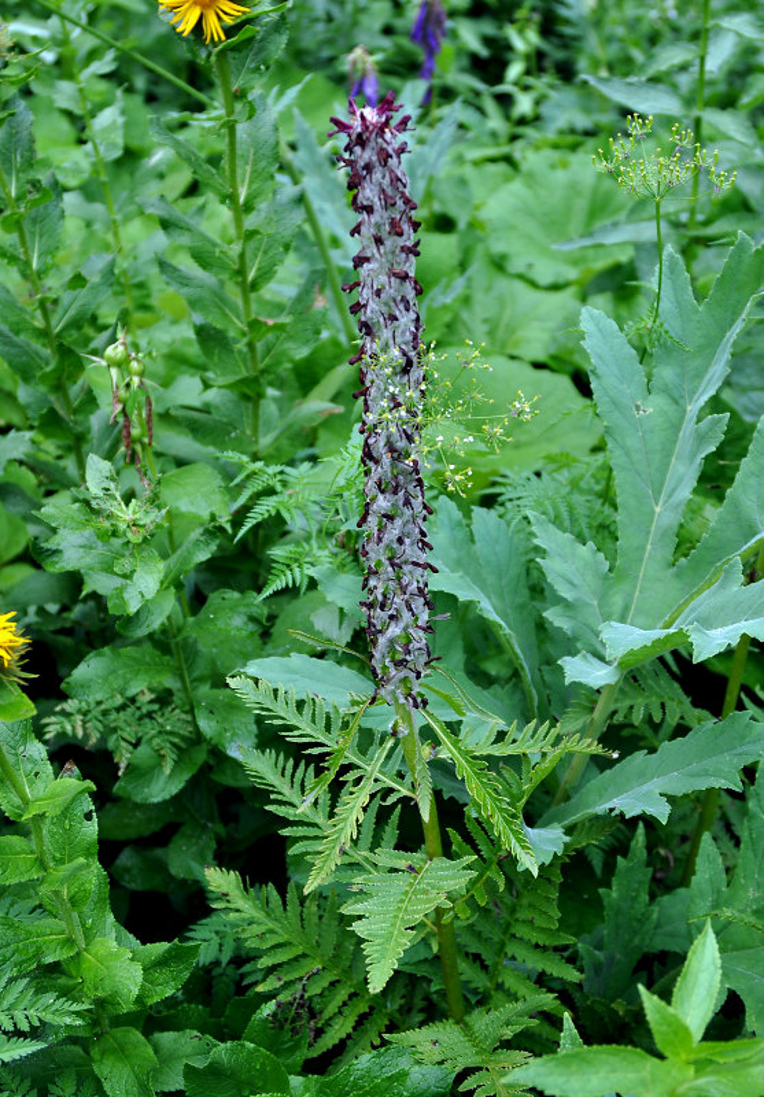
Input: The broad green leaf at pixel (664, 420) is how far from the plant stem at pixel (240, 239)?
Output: 21.8 centimetres
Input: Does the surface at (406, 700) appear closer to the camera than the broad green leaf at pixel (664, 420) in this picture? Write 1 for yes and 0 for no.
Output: 1
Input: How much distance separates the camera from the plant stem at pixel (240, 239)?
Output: 73.7 centimetres
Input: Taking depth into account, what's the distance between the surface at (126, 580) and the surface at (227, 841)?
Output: 15.9 centimetres
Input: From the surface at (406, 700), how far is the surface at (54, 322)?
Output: 31.3 centimetres
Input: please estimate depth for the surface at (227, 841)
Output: 76.3 centimetres
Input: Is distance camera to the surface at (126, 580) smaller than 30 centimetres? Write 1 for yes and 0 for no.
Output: 0
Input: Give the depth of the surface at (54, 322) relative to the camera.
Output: 77.6 centimetres
